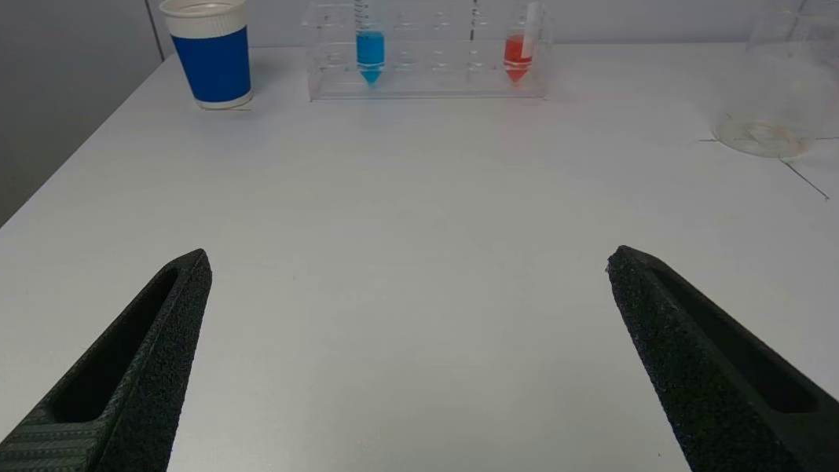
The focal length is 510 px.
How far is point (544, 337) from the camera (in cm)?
27.2
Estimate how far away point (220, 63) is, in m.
0.472
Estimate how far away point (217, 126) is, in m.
0.475
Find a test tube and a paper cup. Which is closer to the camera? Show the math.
Test tube: pixel (365, 23), depth ~ 50.2 cm
Paper cup: pixel (208, 27), depth ~ 44.8 cm
Compare the depths: 44.8 < 50.2
Closer to the camera: paper cup
